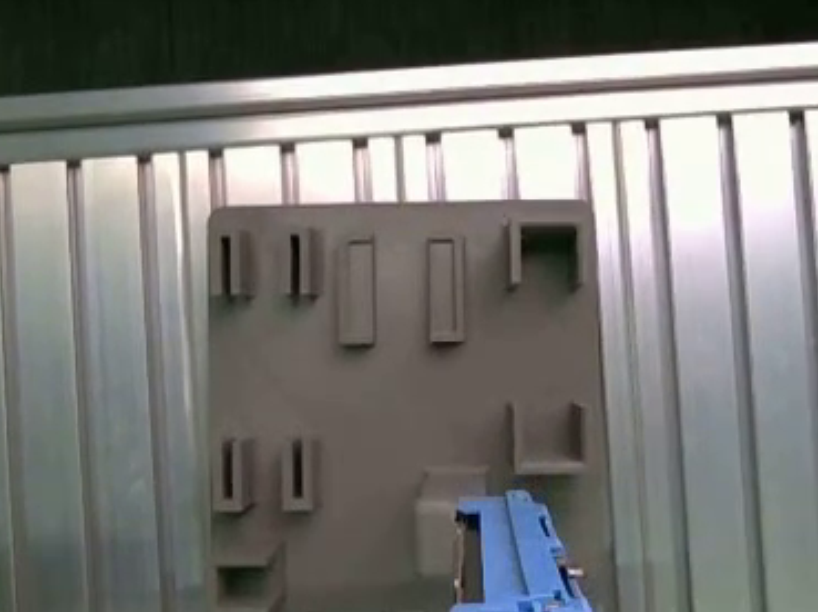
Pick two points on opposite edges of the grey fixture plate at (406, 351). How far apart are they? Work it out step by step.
Actual size ≈ 21.3 cm
Opposite edges: (402, 205), (412, 609)
Size in the image = sqrt((412 - 402)^2 + (609 - 205)^2) = 404 px
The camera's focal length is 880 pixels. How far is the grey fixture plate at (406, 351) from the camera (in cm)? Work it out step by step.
Depth = focal length * actual size / size in the image = 880 * 21.3 / 404 = 46.4 cm
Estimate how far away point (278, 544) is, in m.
0.45
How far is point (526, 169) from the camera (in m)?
0.48
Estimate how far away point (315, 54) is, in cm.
128.9
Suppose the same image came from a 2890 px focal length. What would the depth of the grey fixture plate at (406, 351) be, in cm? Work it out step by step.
Depth = focal length * actual size / size in the image = 2890 * 21.3 / 404 = 152.4 cm
